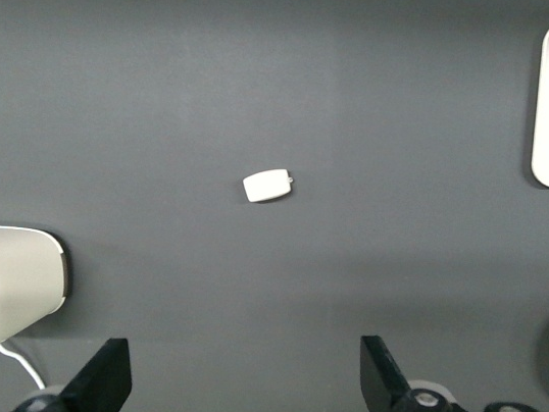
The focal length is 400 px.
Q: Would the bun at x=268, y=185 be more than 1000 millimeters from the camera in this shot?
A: no
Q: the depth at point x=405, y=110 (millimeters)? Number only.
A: 540
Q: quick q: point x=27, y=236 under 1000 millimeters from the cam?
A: yes
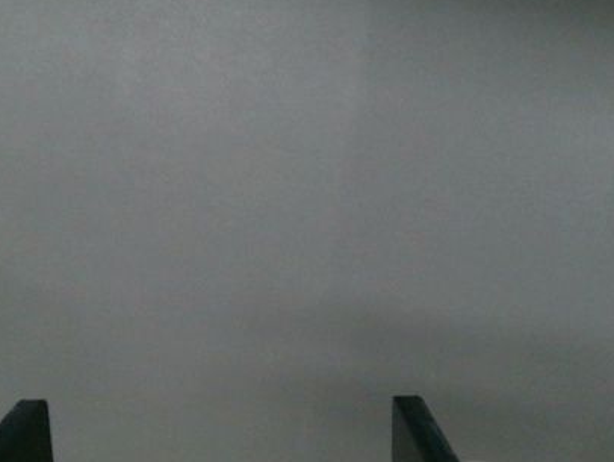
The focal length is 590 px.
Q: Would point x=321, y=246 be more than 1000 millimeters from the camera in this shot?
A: no
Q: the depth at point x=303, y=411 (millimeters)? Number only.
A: 561
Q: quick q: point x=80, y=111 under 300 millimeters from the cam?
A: no
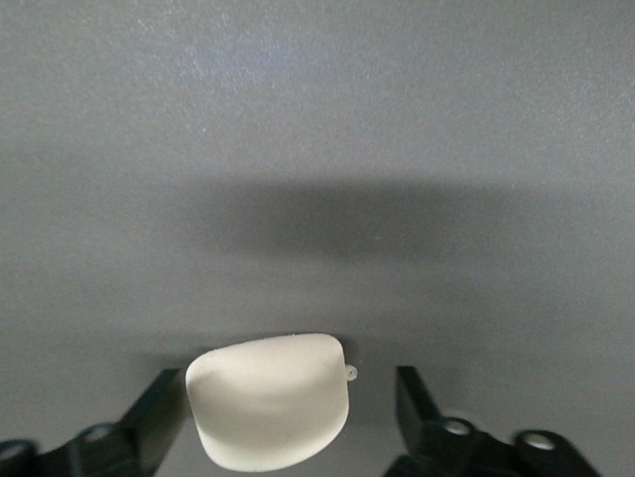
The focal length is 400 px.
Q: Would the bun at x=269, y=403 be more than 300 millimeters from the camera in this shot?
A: no
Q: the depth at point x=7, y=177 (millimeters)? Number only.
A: 141
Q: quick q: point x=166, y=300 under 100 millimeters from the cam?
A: no
